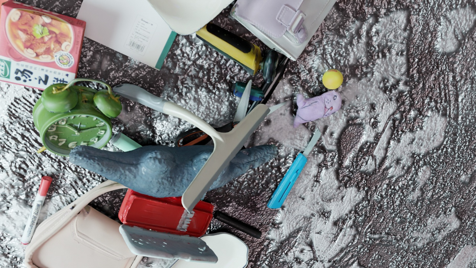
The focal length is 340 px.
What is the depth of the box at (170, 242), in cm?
63.8
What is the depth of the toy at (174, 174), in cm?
59.3
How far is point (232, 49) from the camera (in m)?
0.566
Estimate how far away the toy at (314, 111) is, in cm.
69.8
